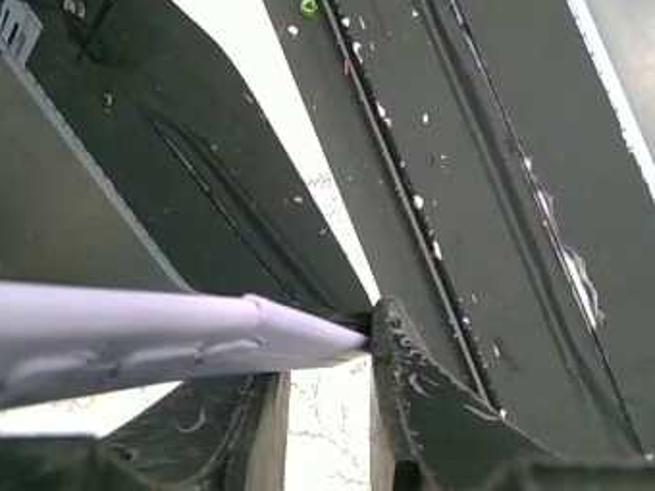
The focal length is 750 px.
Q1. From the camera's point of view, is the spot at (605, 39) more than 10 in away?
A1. Yes.

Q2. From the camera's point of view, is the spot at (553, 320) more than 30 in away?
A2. No.

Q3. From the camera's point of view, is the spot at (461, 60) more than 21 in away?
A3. No.

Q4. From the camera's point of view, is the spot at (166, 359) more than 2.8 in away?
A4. Yes.

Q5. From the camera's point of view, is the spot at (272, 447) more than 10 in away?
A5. No.

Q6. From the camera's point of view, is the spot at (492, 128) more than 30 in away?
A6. No.

